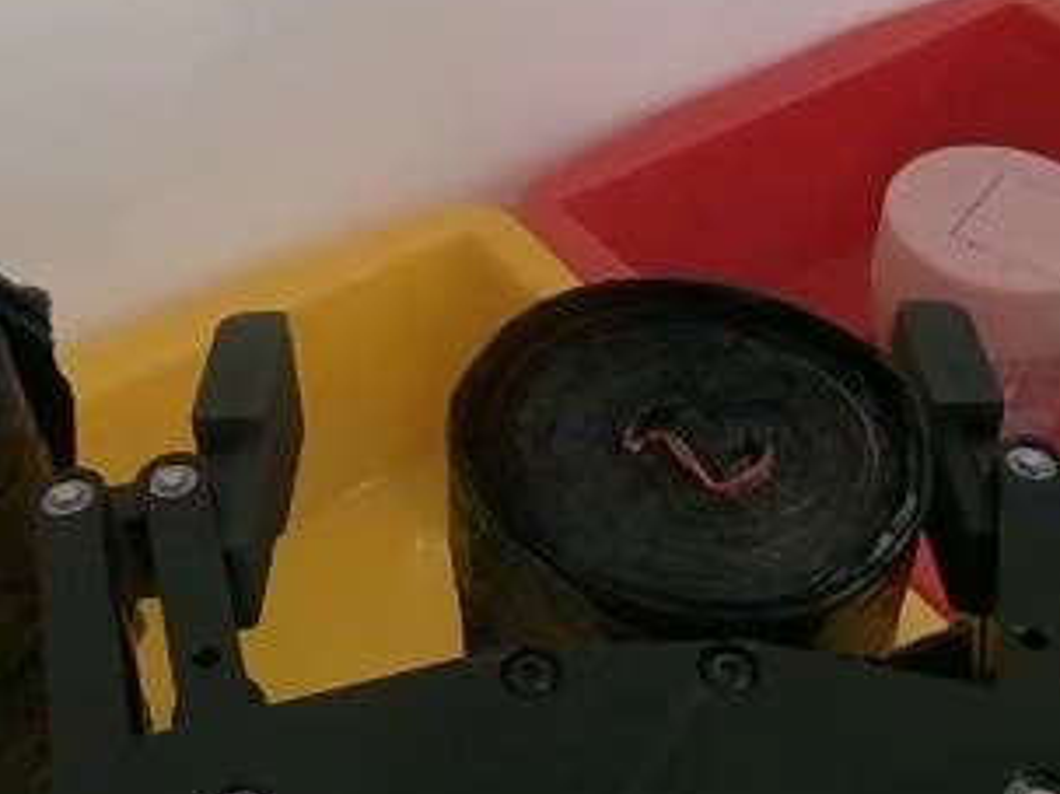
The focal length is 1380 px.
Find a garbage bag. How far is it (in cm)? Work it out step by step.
Location: (683, 459)
Opposite edges: (452, 461), (921, 469)
Size in pixels = sqrt((921 - 452)^2 + (469 - 461)^2) = 469 px
Actual size ≈ 5.1 cm
Distance from the camera = focal length * actual size / size in pixels = 1380 * 5.1 / 469 = 15.0 cm
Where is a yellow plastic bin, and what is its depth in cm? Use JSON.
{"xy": [397, 309], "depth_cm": 31.4}
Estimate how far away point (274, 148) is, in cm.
28.5
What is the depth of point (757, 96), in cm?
36.0
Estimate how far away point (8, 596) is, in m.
0.162
